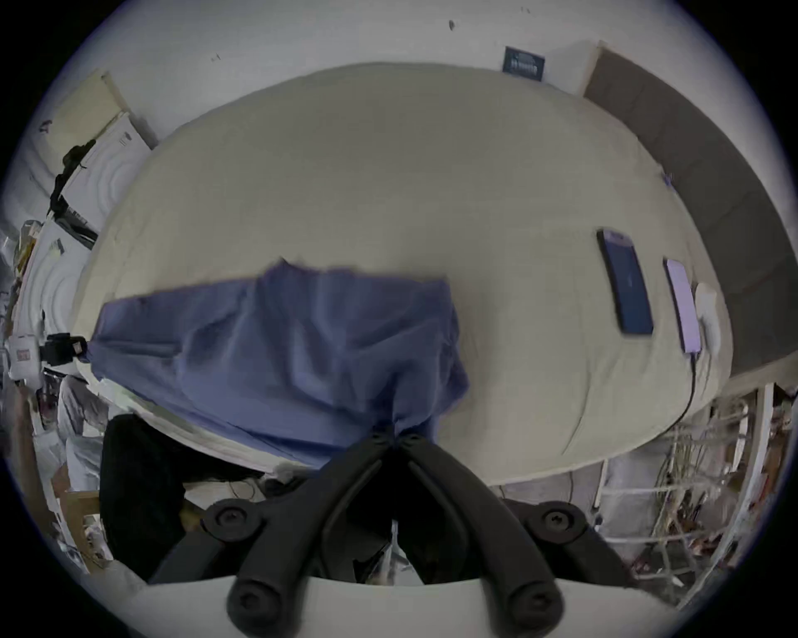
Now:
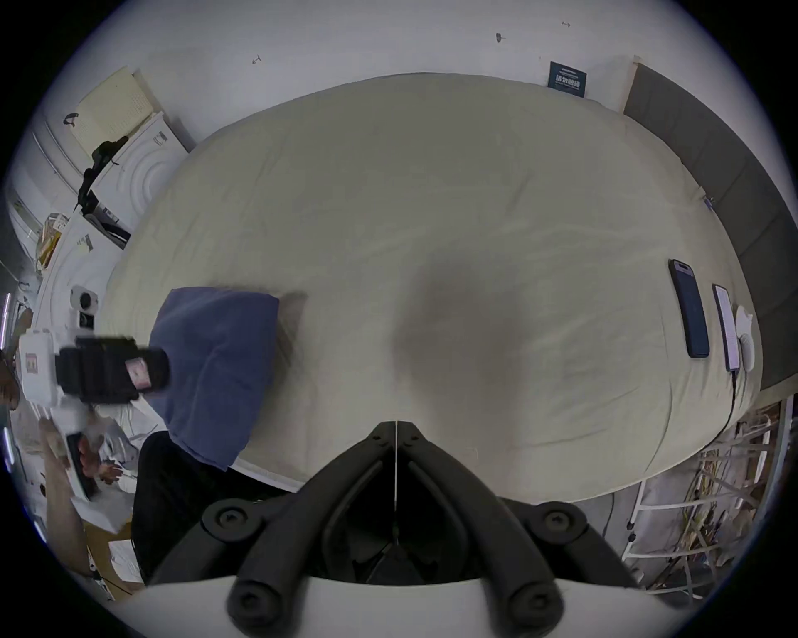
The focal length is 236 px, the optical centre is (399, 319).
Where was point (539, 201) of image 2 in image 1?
[429, 173]
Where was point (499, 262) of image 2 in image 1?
[367, 235]
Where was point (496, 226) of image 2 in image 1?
[372, 202]
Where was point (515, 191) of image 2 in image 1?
[404, 167]
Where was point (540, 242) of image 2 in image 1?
[416, 213]
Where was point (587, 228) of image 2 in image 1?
[481, 195]
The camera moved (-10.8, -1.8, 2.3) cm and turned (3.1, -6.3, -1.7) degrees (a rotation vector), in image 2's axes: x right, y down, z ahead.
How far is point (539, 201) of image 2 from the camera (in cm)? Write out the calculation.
Same point in image 1: (429, 173)
Lens distortion: too large to triangulate
Depth by eye ≈ 24.3 cm
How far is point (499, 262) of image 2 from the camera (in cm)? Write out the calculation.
Same point in image 1: (367, 235)
Lens distortion: too large to triangulate
Depth by eye ≈ 22.4 cm
